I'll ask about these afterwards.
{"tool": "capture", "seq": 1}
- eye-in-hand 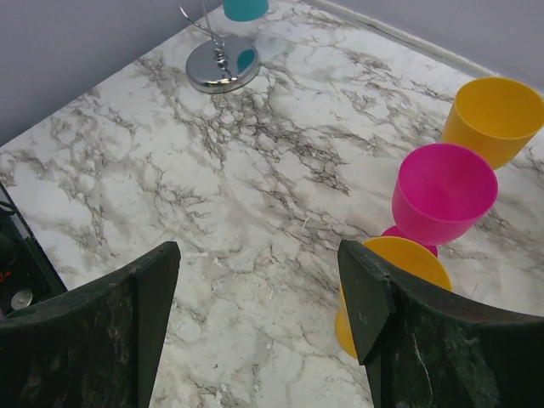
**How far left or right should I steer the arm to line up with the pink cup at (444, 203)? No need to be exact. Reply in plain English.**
The side-to-side move that centers the gripper on the pink cup at (444, 203) is 19cm right.

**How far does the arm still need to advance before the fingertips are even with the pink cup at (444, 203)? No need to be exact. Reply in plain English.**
The remaining forward travel before the fingers are even with the pink cup at (444, 203) is 14cm.

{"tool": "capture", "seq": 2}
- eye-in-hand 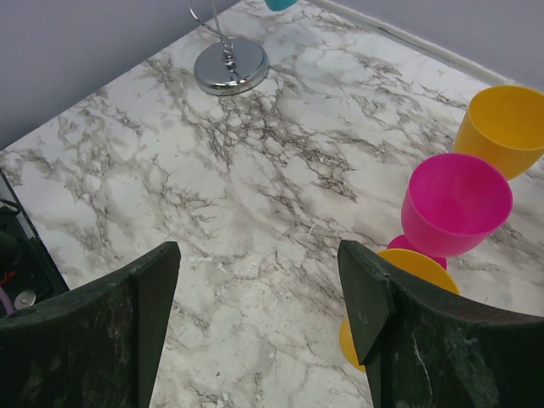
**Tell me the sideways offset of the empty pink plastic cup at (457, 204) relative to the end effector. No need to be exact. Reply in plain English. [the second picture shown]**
The left/right gap between the gripper fingers and the empty pink plastic cup at (457, 204) measures 19cm right.

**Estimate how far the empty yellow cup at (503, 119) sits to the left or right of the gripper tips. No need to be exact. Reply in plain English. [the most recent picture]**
Taken left-right from the claw, the empty yellow cup at (503, 119) is located 25cm right.

